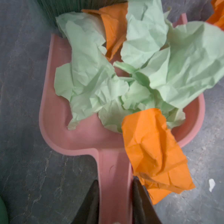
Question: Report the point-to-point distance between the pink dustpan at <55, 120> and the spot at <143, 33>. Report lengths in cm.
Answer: 10.8 centimetres

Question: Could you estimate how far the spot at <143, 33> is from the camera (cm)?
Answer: 10.2 centimetres

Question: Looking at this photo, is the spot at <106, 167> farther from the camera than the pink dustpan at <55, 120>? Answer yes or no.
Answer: No

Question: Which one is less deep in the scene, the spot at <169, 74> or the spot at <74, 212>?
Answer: The spot at <169, 74>

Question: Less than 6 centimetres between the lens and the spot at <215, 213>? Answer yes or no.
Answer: No

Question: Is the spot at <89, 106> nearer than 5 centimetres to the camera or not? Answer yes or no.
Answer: No

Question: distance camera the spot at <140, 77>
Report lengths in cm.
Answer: 10.5 centimetres

